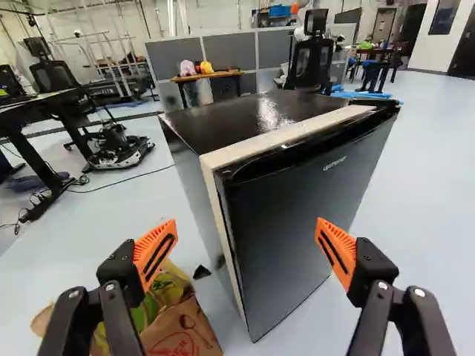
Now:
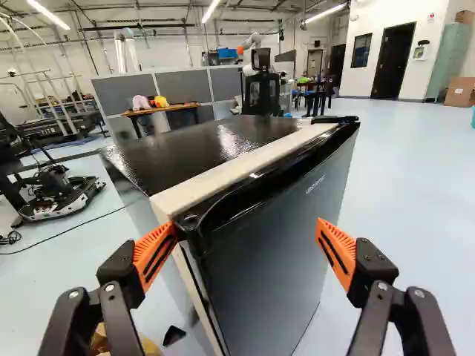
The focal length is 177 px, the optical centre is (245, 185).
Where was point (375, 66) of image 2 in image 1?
[460, 34]
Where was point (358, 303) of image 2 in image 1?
on the gripper
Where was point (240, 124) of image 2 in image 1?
[280, 100]
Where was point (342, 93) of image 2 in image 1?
[412, 65]
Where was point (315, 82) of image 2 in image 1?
[379, 50]
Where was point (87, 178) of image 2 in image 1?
[140, 138]
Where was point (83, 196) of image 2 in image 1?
[137, 153]
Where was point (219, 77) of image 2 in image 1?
[267, 41]
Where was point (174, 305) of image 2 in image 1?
[203, 252]
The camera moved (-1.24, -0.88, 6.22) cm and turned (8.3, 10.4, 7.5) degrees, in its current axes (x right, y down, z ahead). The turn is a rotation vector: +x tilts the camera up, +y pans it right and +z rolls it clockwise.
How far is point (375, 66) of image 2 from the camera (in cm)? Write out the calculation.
Match in image 1: (460, 34)
Lens distortion: too large to triangulate
Depth by eye ≈ 550.0 cm
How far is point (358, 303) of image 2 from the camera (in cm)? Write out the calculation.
Match in image 1: it moves with the camera, so can't triangulate
Depth by eye ≈ 11.5 cm
